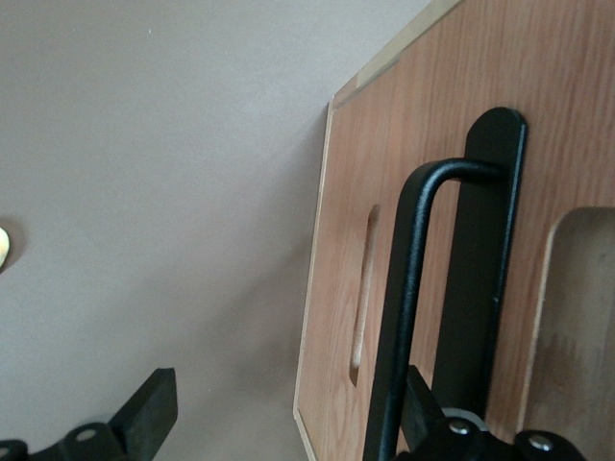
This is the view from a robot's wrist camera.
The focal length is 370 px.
> depth from camera for the spot at pixel x=197, y=80
[cm] Just the number.
34.7
> Report the depth value at the spot at pixel x=593, y=88. [cm] Just the number.
10.2
> Tell me which of the spot at pixel x=297, y=117 and the spot at pixel x=374, y=440 sits nearer to the lens.
spot at pixel x=374, y=440
> Find how much deeper the spot at pixel x=238, y=357 is than the spot at pixel x=387, y=351 in this image. [cm] Just the number.
24.9
> From the camera, how far is the spot at pixel x=546, y=47, in cm? Just the number.
11.9
